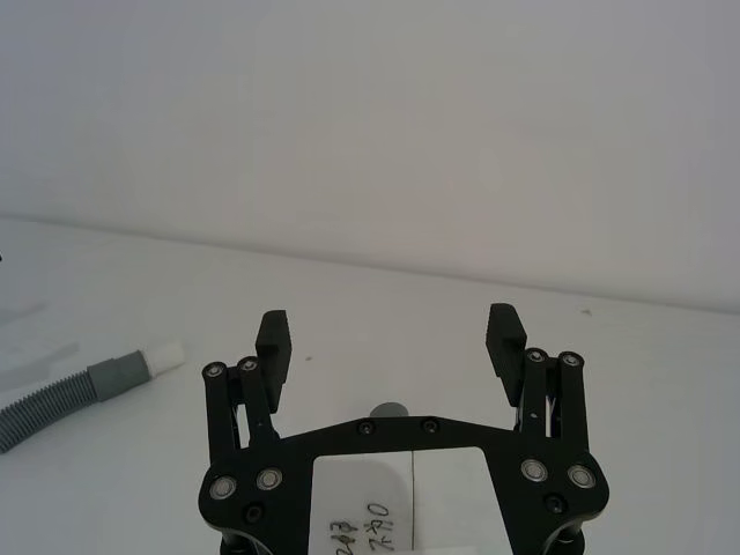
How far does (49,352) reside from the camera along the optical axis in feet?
1.211

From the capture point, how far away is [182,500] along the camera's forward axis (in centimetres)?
27.3

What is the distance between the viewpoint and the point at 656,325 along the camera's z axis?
17.36 inches

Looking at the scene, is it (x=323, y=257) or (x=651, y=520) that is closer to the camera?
(x=651, y=520)

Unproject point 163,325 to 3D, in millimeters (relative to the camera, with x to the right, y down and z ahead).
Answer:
(-187, 43, 405)

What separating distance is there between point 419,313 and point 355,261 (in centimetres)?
12.3

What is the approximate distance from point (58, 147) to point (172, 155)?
14.0cm

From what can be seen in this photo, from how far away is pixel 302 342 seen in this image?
395 millimetres

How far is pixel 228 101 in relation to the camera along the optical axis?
44.9 centimetres

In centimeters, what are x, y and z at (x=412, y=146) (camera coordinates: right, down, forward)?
(3.9, -12.8, 44.2)

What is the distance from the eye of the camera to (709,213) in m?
0.425

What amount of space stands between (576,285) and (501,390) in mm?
193

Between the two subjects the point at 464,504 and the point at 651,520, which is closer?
the point at 464,504

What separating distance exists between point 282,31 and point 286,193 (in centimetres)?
15.9

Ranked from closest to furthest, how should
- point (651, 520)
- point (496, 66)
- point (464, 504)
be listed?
point (464, 504) < point (651, 520) < point (496, 66)

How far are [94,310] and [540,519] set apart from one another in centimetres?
43.5

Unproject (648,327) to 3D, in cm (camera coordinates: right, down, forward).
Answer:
(26.8, 4.9, 43.8)

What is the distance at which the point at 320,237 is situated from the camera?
520 millimetres

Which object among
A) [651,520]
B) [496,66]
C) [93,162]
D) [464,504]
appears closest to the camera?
[464,504]

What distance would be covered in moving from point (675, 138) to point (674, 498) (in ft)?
0.965

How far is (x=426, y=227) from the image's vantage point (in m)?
0.487

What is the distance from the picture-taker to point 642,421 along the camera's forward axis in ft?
1.115

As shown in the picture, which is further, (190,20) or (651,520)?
(190,20)
